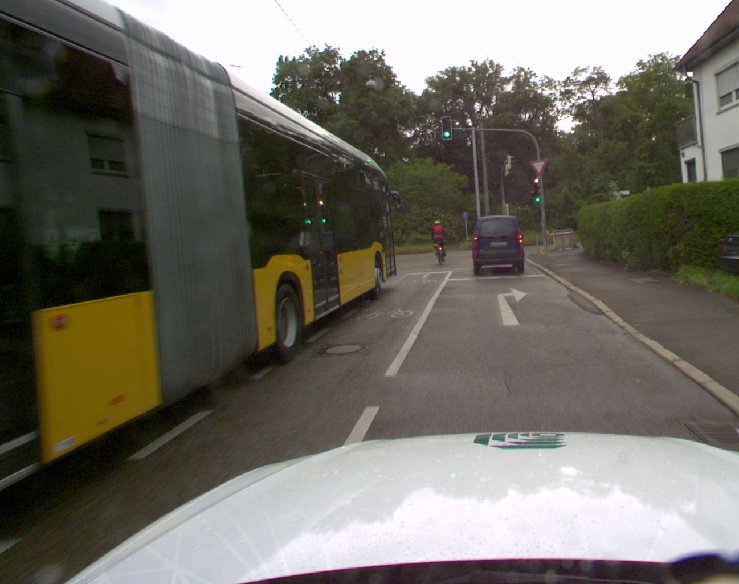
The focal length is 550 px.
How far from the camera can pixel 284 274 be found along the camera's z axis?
737 centimetres

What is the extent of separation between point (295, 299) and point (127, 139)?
3.40 metres

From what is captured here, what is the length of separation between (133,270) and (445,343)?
4127 mm

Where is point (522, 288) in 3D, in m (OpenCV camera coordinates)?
(3.66, -0.06, 12.75)

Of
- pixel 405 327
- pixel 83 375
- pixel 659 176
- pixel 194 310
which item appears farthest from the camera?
pixel 659 176

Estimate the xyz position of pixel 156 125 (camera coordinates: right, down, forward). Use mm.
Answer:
(-1632, -1341, 4890)

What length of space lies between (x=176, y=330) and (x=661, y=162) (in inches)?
1836

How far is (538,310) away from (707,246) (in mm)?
4811

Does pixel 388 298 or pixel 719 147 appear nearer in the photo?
pixel 388 298

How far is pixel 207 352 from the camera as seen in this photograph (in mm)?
5467

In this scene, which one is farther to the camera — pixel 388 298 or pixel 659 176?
pixel 659 176

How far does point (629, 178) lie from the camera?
48813 millimetres

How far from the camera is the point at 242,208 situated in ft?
20.1

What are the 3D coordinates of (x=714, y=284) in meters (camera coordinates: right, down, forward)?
(6.46, -0.06, 9.25)

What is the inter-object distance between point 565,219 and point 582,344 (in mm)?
41070

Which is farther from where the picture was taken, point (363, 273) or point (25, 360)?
point (363, 273)

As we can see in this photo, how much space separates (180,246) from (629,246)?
1217 centimetres

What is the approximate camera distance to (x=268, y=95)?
289 inches

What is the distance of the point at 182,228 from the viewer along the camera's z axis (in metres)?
5.17

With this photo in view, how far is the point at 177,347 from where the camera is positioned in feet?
16.7

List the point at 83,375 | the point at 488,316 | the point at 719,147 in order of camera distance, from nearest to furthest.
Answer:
the point at 83,375 < the point at 488,316 < the point at 719,147

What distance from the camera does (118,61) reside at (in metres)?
4.53

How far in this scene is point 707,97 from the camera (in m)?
17.7
